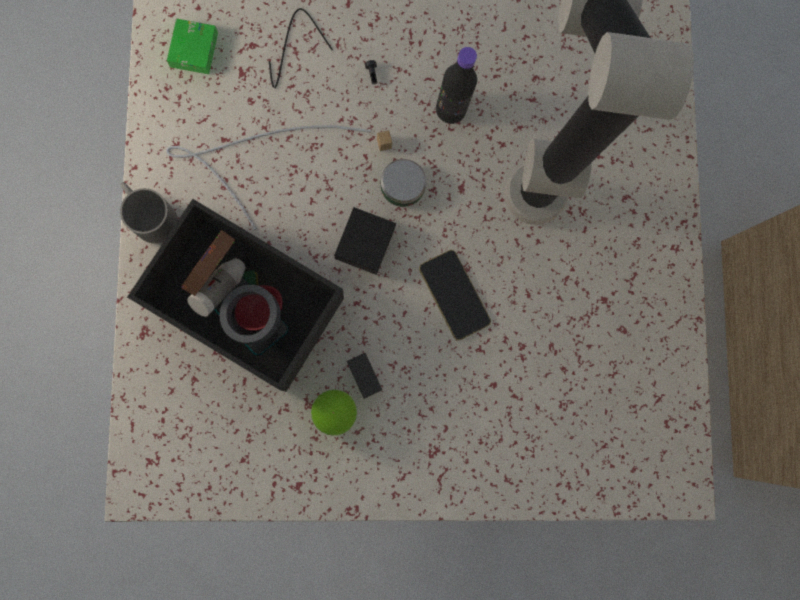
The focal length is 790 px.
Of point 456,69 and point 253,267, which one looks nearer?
point 456,69

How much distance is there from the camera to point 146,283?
133.9 cm

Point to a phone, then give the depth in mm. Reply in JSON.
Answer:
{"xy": [454, 295], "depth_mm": 1458}

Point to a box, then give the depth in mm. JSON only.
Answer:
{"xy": [365, 240], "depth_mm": 1429}

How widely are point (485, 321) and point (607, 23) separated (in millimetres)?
608

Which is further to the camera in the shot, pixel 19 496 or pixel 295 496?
pixel 19 496

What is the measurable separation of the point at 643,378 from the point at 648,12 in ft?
2.386

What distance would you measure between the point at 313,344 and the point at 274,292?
11.6 centimetres

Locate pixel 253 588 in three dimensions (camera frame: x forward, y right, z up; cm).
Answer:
(202.3, -37.7, -74.2)

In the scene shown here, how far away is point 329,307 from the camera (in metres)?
1.330

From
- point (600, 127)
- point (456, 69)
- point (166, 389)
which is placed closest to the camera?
point (600, 127)

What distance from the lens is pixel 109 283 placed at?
2112 millimetres

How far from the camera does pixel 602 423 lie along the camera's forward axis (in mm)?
1447

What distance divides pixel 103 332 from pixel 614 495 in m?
1.378

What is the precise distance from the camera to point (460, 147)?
150.7cm

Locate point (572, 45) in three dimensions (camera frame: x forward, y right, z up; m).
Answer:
(1.548, 0.339, 0.501)

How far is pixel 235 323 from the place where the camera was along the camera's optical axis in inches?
54.39

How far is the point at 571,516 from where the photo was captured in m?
1.421

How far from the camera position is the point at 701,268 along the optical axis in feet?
4.918
